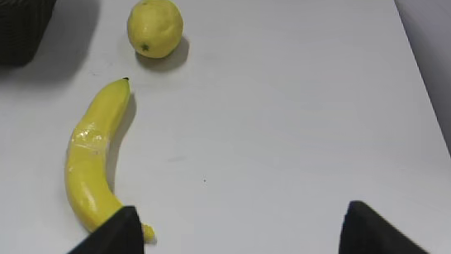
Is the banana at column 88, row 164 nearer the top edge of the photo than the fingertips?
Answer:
Yes.
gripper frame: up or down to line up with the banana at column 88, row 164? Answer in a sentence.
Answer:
For pointing at the banana at column 88, row 164, the required vertical shift in gripper coordinates is down.
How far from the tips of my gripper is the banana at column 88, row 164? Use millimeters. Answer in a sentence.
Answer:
The straight-line distance between the gripper tips and the banana at column 88, row 164 is 275mm.
